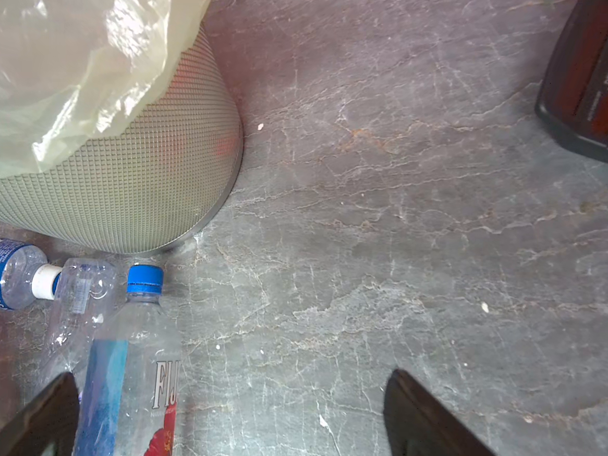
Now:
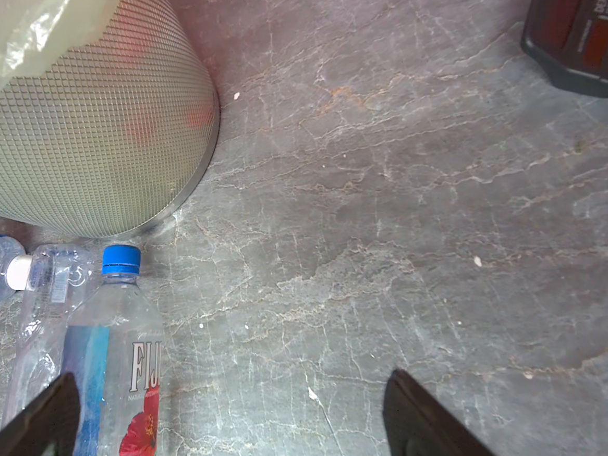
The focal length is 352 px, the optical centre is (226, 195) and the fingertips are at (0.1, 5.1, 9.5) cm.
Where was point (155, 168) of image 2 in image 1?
[185, 196]
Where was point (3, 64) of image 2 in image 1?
[93, 128]
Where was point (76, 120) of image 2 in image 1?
[126, 156]
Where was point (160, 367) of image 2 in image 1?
[177, 385]
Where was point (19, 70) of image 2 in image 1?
[105, 133]
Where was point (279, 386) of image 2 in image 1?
[291, 412]
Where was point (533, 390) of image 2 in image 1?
[532, 433]
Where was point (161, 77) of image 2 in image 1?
[198, 114]
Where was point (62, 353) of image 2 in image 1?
[88, 366]
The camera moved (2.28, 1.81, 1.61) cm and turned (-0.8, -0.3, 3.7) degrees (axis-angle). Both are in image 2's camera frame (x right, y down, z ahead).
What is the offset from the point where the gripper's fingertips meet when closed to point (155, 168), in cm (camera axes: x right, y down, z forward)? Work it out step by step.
Match in image 1: (185, 196)
Lens distortion: small
Without the rotation = (185, 196) rotated by (0.8, 0.3, -3.7) degrees = (187, 194)
Parallax in x = 187 - 155 = 32 px
Pixels from centre = 187 - 226 = -39 px
Depth = (focal length × move right - pixels from centre × move ahead) / parallax = (352 × 2.28 - (-39) × 1.61) / 32 = (802.56 - (-62.79)) / 32 = 865.35 / 32 = 27.0 cm
Right of the camera ≈ -5.5 cm
Down from the camera ≈ -1.9 cm
Offset = (right, down, depth) - fingertips = (-5.5, -1.9, 27.0) - (0.1, 5.1, 9.5) = (-5.6, -7.0, 17.5) cm
Between the fingers? no
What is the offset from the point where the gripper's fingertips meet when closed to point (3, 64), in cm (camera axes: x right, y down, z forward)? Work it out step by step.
Match in image 1: (93, 128)
Lens distortion: small
Without the rotation = (93, 128) rotated by (0.8, 0.3, -3.7) degrees = (91, 132)
Parallax in x = 91 - 3 = 88 px
Pixels from centre = 91 - 226 = -135 px
Depth = (focal length × move right - pixels from centre × move ahead) / parallax = (352 × 2.28 - (-135) × 1.61) / 88 = (802.56 - (-217.35)) / 88 = 1019.91 / 88 = 11.6 cm
Right of the camera ≈ -7.4 cm
Down from the camera ≈ -4.0 cm
Offset = (right, down, depth) - fingertips = (-7.4, -4.0, 11.6) - (0.1, 5.1, 9.5) = (-7.5, -9.1, 2.1) cm
Between the fingers? no
